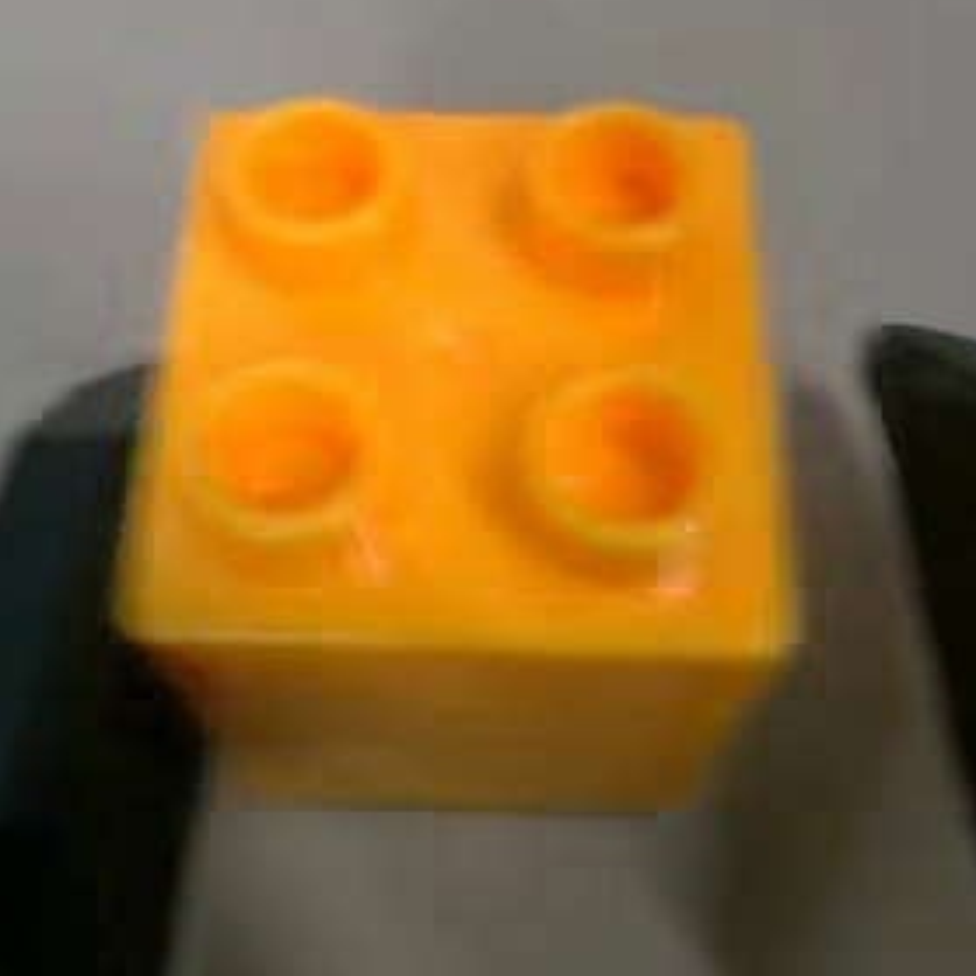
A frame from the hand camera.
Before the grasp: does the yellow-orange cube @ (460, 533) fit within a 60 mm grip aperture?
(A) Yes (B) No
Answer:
A
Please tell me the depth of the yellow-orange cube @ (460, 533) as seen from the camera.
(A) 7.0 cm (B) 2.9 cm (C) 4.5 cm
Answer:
A
